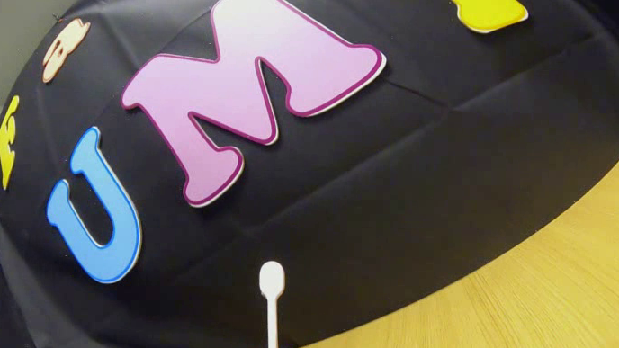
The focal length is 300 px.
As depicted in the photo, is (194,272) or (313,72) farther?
(194,272)

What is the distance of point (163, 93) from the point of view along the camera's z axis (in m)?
0.410

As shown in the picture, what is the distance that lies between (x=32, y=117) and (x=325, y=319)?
3.142 ft

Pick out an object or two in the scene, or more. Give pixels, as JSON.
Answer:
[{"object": "toothbrush", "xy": [272, 302]}]

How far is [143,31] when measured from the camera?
434 mm

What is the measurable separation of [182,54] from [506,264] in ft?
1.985

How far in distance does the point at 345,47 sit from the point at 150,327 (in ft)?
2.269

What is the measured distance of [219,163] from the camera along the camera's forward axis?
1.288ft

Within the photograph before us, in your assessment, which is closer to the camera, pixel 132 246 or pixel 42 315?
pixel 132 246

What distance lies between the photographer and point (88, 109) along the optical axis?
458mm

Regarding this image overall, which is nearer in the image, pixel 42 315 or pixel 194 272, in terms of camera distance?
pixel 194 272

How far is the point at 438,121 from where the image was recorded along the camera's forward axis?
344 millimetres

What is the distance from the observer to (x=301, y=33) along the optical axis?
14.39 inches

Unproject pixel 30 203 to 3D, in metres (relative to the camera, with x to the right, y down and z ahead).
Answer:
(-0.757, 0.041, 0.510)

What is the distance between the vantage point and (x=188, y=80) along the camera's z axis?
1.311 ft

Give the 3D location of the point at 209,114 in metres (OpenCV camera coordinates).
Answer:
(-0.140, -0.102, 0.392)

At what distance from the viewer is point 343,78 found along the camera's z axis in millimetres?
358

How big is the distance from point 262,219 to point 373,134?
0.201 m
